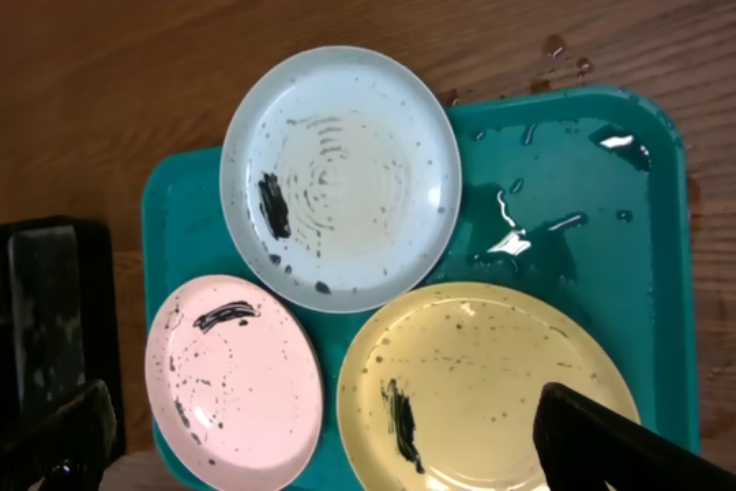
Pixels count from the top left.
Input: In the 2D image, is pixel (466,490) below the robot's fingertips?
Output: yes
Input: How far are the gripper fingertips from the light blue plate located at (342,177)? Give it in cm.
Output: roughly 24.7 centimetres
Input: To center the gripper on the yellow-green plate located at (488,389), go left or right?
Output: right
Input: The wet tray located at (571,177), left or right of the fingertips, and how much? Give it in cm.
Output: right: 15.3 centimetres
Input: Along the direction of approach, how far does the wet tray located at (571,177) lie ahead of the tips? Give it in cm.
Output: roughly 19.4 centimetres
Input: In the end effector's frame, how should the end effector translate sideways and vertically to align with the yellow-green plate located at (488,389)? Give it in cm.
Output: right: 11.0 centimetres; down: 13.9 centimetres
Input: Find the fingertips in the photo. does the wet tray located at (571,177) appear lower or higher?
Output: higher
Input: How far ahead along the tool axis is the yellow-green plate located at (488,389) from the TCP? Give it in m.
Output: roughly 0.156 metres
